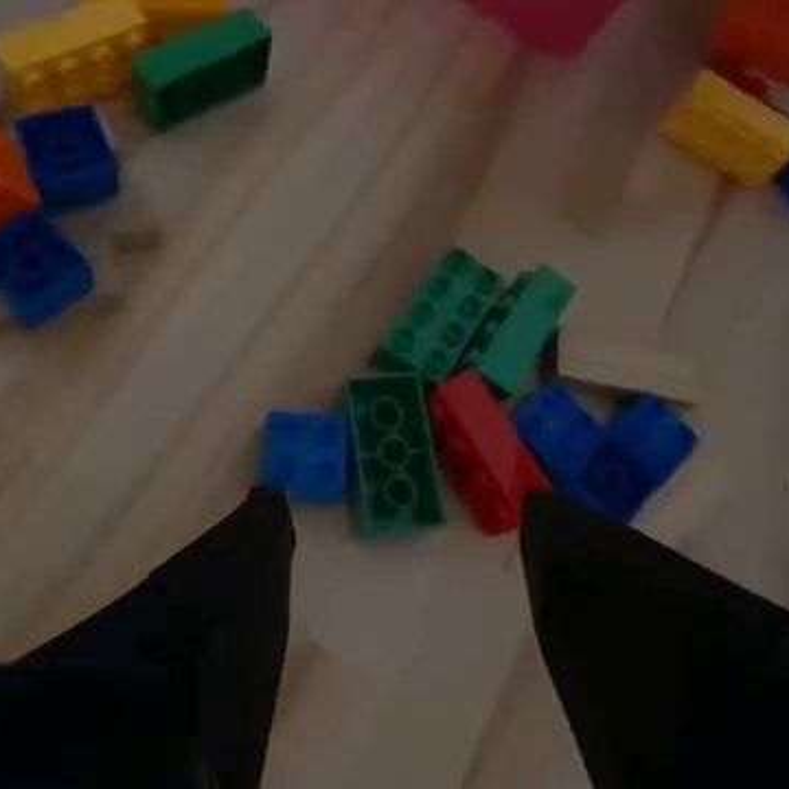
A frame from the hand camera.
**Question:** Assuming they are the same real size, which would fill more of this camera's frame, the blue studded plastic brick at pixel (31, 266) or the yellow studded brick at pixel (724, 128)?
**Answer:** the blue studded plastic brick

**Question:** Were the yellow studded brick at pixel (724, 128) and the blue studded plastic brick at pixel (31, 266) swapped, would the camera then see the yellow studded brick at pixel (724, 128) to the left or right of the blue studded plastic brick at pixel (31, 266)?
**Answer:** left

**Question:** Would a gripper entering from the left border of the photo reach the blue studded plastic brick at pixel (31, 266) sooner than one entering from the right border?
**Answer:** yes

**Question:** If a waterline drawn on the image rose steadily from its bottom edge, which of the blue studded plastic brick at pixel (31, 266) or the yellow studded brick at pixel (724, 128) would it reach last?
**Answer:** the yellow studded brick

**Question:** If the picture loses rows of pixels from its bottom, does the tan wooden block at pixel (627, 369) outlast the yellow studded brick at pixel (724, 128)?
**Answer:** no

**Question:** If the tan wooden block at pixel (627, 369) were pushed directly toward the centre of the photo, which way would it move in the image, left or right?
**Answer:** left

